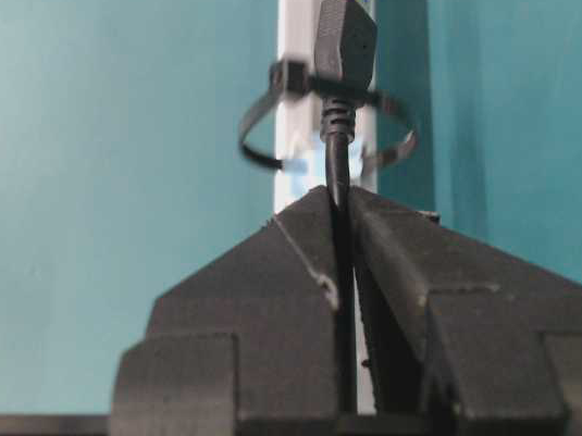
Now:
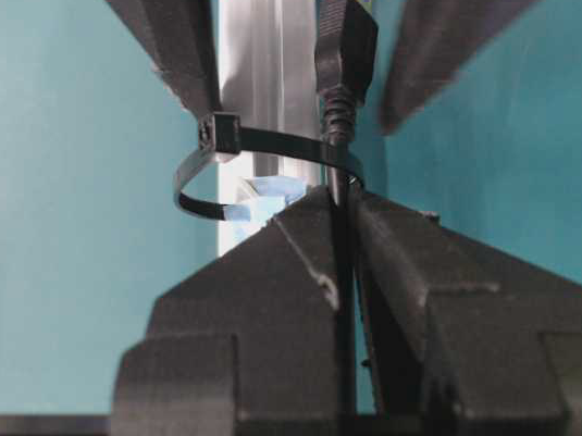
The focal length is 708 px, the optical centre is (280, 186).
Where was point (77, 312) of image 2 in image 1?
[128, 261]
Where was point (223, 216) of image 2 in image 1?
[282, 168]
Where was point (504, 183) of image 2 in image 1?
[548, 153]
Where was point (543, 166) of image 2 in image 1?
out of view
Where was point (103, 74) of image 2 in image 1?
[159, 33]
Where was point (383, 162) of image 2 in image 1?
[430, 129]
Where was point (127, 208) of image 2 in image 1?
[179, 163]
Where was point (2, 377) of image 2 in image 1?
[53, 320]
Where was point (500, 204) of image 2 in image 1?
[544, 174]
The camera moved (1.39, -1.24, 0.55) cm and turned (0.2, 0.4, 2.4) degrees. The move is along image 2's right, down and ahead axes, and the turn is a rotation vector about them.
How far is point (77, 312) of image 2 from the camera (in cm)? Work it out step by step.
In image 1: (128, 261)
Lens distortion: small
With the camera's turn undone = (128, 261) rotated by (-0.2, -0.4, -2.4) degrees = (126, 270)
Parallax in x = 126 - 77 = 49 px
Pixels from centre = 126 - 280 = -154 px
Depth = (focal length * move right - pixels from centre * move ahead) / parallax = (708 * 1.39 - (-154) * 0.55) / 49 = (984.12 - (-84.7)) / 49 = 1068.82 / 49 = 21.8 cm
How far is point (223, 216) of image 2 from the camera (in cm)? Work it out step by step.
In image 1: (282, 168)
Lens distortion: small
With the camera's turn undone = (282, 168) rotated by (-0.2, -0.4, -2.4) degrees = (276, 171)
Parallax in x = 276 - 223 = 53 px
Pixels from centre = 276 - 280 = -4 px
Depth = (focal length * move right - pixels from centre * move ahead) / parallax = (708 * 1.39 - (-4) * 0.55) / 53 = (984.12 - (-2.2)) / 53 = 986.32 / 53 = 18.6 cm
